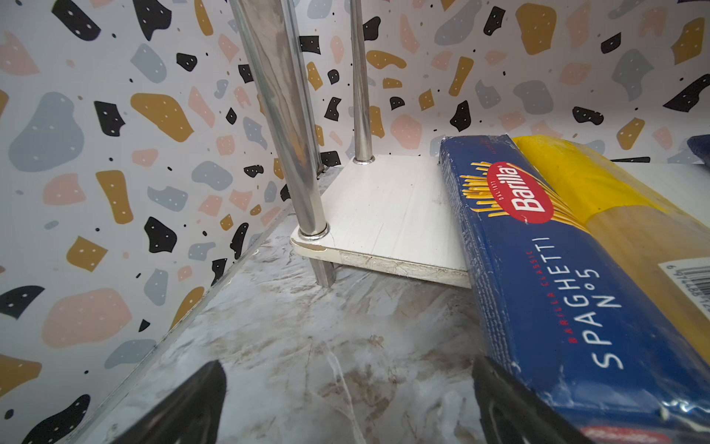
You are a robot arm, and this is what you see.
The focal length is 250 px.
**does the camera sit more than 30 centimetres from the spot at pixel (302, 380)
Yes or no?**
no

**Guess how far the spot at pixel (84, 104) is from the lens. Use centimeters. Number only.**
22.0

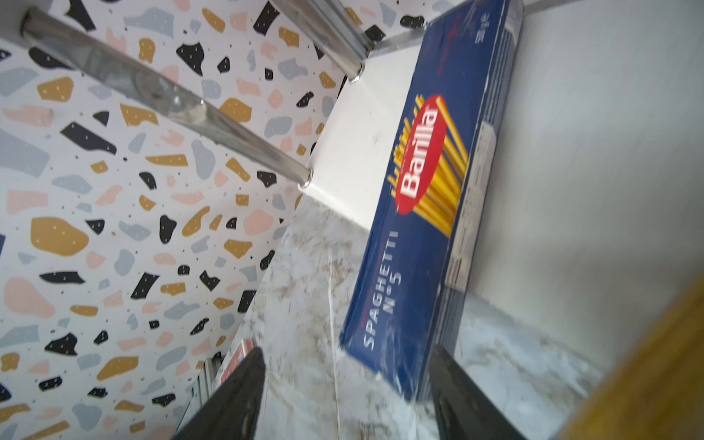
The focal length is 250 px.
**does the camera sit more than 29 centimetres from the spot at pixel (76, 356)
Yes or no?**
yes

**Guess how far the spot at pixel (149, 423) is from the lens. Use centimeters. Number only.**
53.3

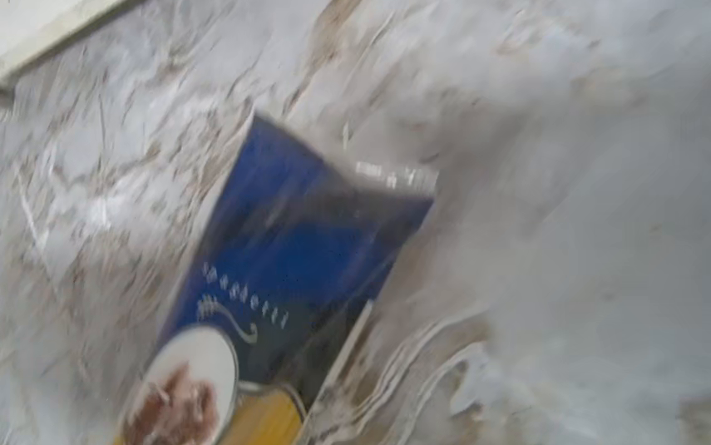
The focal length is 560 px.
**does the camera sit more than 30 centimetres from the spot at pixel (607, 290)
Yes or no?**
no

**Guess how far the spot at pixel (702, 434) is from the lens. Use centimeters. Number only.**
18.8

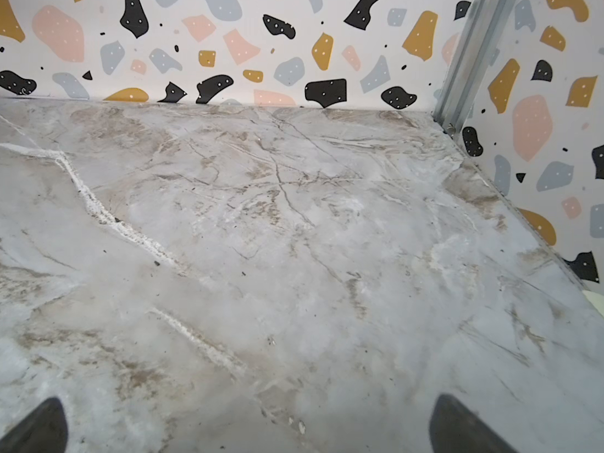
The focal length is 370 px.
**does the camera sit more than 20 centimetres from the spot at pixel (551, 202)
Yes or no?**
yes

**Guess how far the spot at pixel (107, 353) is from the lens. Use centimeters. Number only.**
19.8

